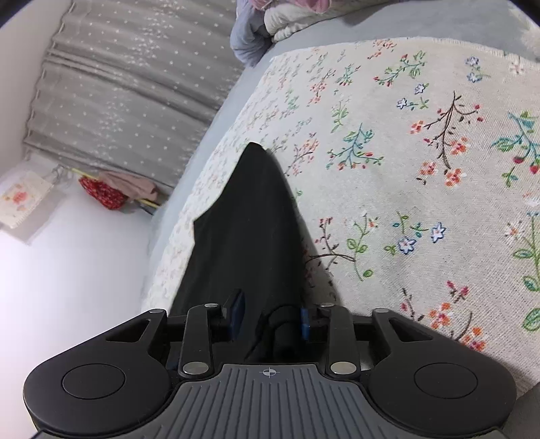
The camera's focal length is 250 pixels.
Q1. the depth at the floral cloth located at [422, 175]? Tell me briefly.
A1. Its depth is about 5.0 inches.

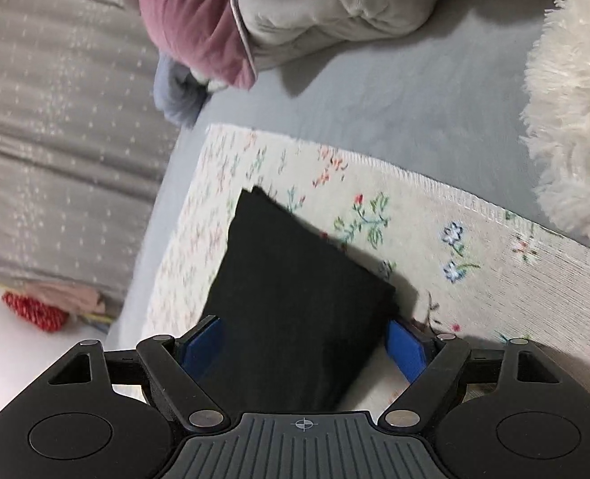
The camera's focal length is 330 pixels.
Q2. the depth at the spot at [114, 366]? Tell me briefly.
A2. Its depth is about 3.1 inches.

